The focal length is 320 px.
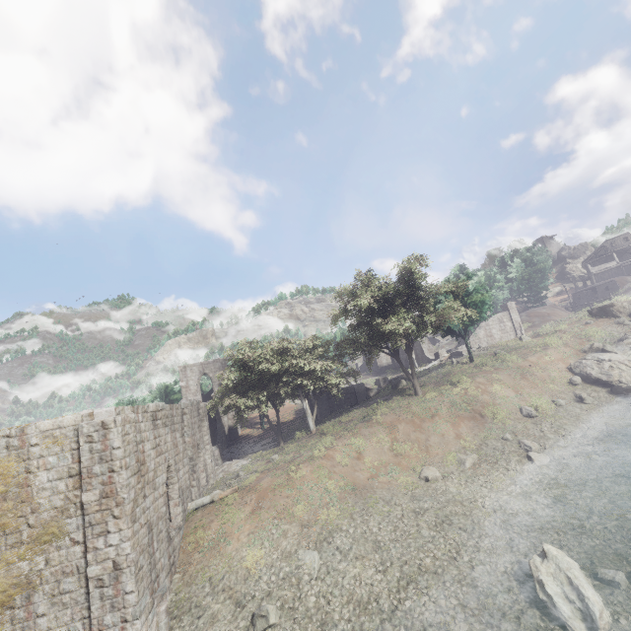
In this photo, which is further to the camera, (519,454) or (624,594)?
(519,454)

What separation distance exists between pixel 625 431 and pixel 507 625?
17335 mm

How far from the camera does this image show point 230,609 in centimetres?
1193

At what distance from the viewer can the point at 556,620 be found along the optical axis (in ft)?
31.2

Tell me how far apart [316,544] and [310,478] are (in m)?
4.09

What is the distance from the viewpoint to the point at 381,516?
607 inches

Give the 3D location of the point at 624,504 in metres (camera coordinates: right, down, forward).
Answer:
(13.69, 8.36, 13.98)

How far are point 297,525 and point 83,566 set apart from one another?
8.62 m

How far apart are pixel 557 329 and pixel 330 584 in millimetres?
34918

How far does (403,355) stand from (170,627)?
48.5m

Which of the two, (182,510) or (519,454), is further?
(519,454)

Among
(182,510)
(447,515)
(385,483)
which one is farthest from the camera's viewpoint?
(385,483)

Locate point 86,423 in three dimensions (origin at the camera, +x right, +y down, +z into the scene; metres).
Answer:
(-7.90, 3.72, 10.87)

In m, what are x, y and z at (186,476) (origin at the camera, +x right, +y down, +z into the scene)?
(-7.57, 9.48, 18.56)

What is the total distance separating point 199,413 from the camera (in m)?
25.1

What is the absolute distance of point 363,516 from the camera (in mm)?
15477

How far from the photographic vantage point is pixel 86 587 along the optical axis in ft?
32.7

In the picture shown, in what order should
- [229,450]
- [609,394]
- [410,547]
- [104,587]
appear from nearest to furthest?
[104,587]
[410,547]
[609,394]
[229,450]

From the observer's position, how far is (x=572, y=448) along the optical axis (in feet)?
62.4

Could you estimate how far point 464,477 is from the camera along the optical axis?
17828 millimetres

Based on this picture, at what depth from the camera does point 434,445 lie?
70.1 ft

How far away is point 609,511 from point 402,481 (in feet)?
29.7

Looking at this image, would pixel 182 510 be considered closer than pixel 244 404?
Yes
